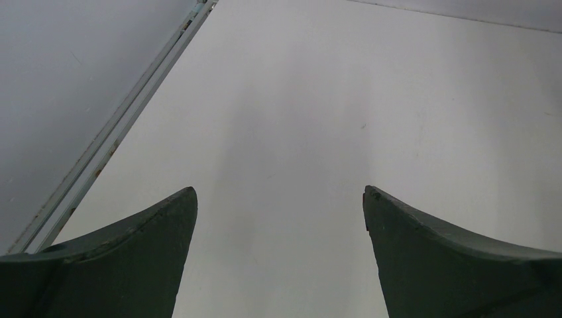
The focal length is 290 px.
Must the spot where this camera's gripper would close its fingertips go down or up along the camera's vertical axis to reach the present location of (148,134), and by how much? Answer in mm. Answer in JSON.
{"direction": "up", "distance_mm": 46}

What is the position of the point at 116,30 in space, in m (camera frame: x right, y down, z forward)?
(-0.203, -0.158, 0.344)

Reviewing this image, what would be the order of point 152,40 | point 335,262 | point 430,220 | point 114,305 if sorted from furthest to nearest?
point 152,40, point 335,262, point 430,220, point 114,305

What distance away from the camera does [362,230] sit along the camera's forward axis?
25.1cm

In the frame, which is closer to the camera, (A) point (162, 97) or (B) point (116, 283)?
(B) point (116, 283)

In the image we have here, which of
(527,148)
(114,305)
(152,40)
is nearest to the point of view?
(114,305)

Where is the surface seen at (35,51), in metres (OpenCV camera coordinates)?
(-0.228, -0.101, 0.261)

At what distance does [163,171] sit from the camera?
281 mm

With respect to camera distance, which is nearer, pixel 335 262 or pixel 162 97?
pixel 335 262

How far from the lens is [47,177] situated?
11.45 inches

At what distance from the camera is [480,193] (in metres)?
0.27

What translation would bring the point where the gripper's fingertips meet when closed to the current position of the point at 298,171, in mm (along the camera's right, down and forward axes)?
(18, -6, 133)

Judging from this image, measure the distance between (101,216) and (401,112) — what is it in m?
0.33

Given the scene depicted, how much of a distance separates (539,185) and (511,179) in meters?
0.03

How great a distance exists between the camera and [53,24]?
0.891 ft

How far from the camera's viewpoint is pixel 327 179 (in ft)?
0.91

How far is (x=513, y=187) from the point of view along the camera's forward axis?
274 millimetres

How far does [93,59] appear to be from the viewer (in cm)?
32.3

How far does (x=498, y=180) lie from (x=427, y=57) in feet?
0.62

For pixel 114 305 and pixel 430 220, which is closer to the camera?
pixel 114 305

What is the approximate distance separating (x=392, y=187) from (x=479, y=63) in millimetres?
243

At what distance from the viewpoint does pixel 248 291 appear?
0.22m

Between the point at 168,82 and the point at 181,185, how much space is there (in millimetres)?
149

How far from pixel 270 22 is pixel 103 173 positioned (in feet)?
0.99

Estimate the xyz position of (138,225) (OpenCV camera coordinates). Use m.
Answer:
(-0.047, 0.021, 0.092)

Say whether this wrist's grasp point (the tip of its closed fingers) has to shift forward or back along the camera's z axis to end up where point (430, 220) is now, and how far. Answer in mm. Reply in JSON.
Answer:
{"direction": "back", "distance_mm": 53}

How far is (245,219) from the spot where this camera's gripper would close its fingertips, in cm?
11.6
